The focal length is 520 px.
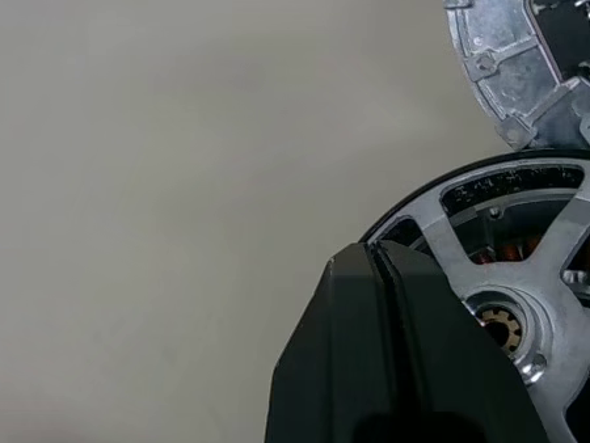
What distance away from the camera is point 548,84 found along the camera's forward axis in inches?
4.37

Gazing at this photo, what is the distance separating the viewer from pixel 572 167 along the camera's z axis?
102 mm

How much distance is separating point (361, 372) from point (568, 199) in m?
0.067

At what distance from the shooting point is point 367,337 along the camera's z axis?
65 mm

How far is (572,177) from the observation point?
4.04 inches

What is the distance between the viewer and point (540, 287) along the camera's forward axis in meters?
0.090

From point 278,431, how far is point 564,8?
0.104m

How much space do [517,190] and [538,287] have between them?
0.082 feet

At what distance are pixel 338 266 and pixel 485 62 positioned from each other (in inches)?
2.60

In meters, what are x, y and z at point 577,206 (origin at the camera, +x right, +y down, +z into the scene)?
(0.054, -0.003, 0.097)

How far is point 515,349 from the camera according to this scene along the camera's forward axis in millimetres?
88

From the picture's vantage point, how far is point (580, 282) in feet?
0.310

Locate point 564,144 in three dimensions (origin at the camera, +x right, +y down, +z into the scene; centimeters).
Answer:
(5.8, -1.7, 10.8)

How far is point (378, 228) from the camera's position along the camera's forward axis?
113 millimetres

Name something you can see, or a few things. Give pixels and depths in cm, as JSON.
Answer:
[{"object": "lid", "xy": [578, 5], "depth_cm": 10.6}, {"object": "spoked rotor", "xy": [578, 320], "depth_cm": 8.5}]
